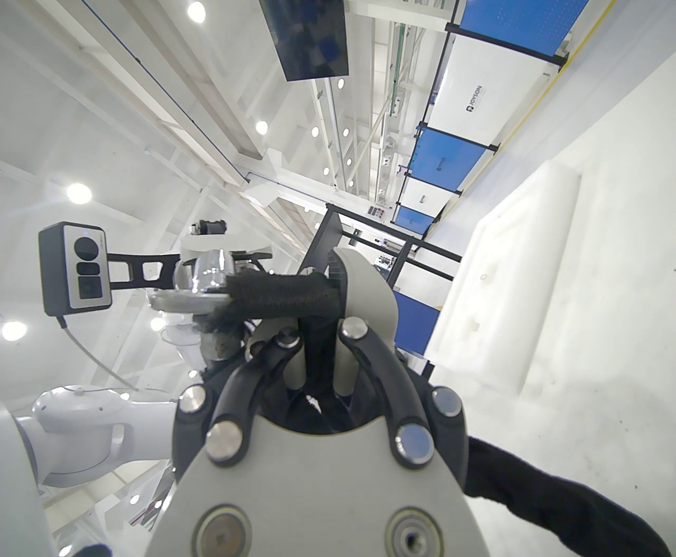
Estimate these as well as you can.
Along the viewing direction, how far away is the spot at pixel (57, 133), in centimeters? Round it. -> 245cm
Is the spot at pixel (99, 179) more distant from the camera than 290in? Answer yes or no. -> no
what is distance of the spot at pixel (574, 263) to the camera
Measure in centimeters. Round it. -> 25cm
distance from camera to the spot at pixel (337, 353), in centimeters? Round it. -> 10cm
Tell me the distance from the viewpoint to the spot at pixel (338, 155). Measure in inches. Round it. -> 231in
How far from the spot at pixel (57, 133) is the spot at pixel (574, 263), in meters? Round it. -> 4.00m
